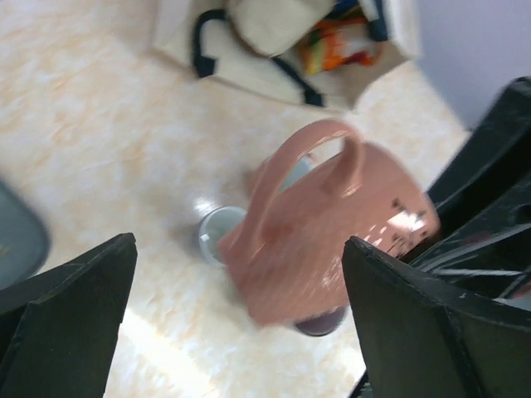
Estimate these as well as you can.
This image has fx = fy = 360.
Turning the picture 90 degrees anticlockwise into portrait, which half would hold the brown mug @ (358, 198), the top or bottom?

top

After applying np.flipud to the image, which would appear lower, the handle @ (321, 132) or the brown mug?

the handle

If you had to nudge the brown mug out of the gripper's reach, which direction, left or right, in the camera frame would you nudge it?

right

